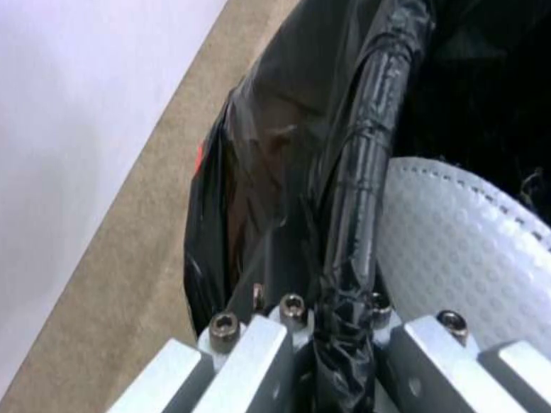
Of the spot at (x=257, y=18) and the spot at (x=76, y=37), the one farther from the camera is the spot at (x=257, y=18).
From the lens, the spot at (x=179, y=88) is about 72.5 cm away.
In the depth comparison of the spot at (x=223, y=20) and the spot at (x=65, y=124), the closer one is the spot at (x=65, y=124).
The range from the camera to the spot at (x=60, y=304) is 50.2 cm.
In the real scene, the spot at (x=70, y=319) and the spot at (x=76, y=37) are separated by 29.0 cm, point to point.
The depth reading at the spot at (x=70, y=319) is 49.6 cm.
